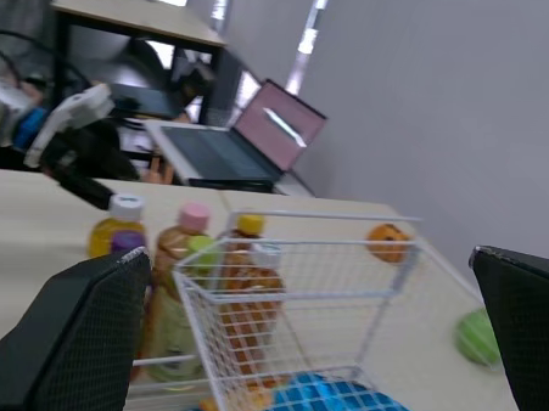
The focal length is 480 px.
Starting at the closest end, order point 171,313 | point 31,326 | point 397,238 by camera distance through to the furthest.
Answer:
point 31,326, point 171,313, point 397,238

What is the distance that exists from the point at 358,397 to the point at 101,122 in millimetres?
389

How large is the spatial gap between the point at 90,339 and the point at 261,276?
381 millimetres

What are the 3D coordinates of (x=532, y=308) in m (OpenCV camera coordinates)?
(0.044, 0.018, 0.080)

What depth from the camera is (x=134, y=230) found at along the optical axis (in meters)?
0.418

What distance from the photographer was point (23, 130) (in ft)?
1.615

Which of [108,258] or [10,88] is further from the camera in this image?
[10,88]

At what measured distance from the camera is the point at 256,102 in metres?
1.480

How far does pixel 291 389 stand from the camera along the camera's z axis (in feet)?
1.199

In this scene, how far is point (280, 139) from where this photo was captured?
1.348 meters

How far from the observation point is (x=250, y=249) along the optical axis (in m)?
0.449

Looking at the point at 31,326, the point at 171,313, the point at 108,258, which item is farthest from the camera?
the point at 171,313

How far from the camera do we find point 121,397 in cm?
8.3

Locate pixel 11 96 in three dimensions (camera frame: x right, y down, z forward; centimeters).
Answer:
(-27.0, -11.2, 49.1)

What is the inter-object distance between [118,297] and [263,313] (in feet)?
1.245

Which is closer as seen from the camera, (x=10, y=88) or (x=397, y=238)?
(x=10, y=88)

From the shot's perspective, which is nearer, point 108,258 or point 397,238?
point 108,258

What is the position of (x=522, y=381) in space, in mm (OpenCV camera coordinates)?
(44, 31, 83)

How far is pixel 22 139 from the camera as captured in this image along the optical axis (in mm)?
495

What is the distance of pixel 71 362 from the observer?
0.063 m

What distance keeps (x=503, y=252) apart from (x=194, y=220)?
394 millimetres

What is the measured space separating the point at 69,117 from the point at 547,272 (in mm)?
501

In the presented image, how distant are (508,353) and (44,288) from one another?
83mm
